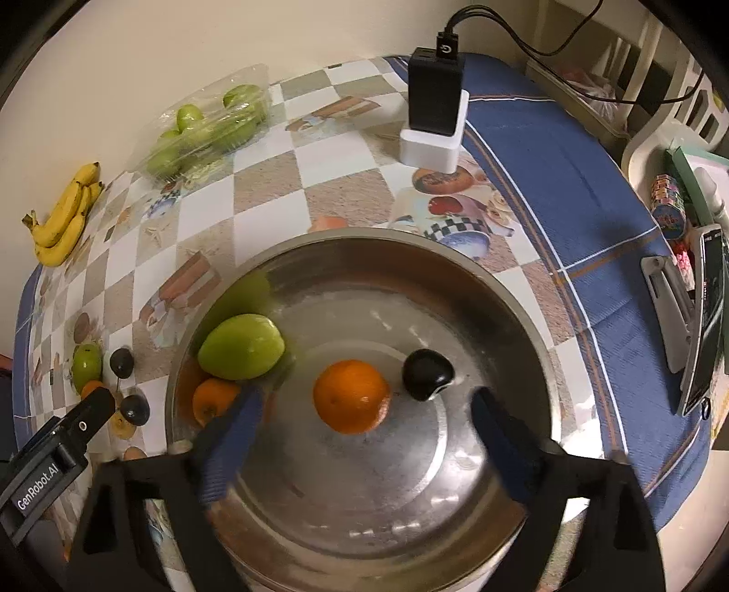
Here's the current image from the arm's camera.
Pulled directly away from the camera, would the dark round fruit seen at (428, 370) lead the way ahead of the green apple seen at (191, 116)?
No.
Which side of the green apple, right or left from the camera's view, can a gripper come in from sideways with no risk of bumping the white block seen at (421, 149)?
Left.
If this photo were converted to a disparity image with closer points shown lighter, which would be darker, the dark round fruit seen at (428, 370) or the green apple?
The green apple.
To swap the places of the white block seen at (421, 149) and the green apple, which way in the image must the green apple move, right or left?
Right.
